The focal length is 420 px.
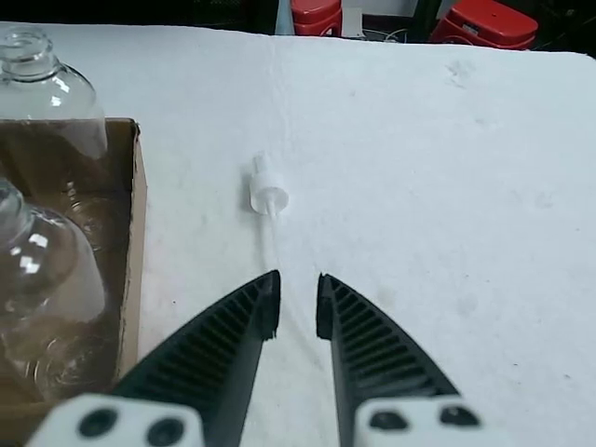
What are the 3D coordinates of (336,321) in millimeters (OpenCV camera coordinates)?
(9, 27, 115)

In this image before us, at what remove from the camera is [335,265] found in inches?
10.45

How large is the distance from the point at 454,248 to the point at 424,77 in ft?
0.696

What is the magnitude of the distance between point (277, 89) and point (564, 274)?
0.269 metres

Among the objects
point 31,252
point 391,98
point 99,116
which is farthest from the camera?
point 391,98

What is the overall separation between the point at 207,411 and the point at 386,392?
3.6cm

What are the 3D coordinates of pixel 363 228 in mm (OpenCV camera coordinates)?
(40, 3, 288)

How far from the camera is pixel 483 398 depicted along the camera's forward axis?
0.739 ft

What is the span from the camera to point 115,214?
10.45 inches

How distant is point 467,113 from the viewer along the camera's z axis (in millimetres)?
393

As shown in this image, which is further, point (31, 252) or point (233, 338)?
point (31, 252)

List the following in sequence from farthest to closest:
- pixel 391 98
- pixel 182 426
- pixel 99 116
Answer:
1. pixel 391 98
2. pixel 99 116
3. pixel 182 426

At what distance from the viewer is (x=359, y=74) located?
0.412m

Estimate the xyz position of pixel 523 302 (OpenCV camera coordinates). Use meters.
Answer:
(0.139, 0.050, 0.268)

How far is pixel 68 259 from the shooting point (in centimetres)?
17.5

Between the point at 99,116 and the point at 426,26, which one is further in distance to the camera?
the point at 426,26

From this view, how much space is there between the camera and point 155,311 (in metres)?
0.231

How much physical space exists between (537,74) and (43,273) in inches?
19.57

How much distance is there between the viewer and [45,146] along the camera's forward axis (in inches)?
9.14

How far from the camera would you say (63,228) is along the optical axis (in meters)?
0.172

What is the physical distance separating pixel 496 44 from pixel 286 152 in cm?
154.4

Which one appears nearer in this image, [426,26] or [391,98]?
[391,98]

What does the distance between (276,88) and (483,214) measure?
0.679 feet
